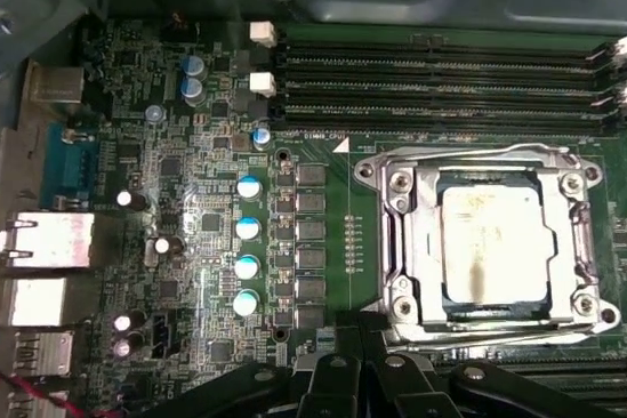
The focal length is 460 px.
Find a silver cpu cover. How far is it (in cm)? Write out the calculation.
Location: (488, 262)
Edge pixels: (380, 249), (592, 241)
Span in pixels = sqrt((592 - 380)^2 + (249 - 241)^2) = 212 px
Real span: about 8.4 cm
Distance from the camera = focal length * real span / span in pixels = 460 * 8.4 / 212 = 18.2 cm
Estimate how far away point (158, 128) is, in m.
0.17
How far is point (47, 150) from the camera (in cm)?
15.7
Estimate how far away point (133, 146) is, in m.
0.17
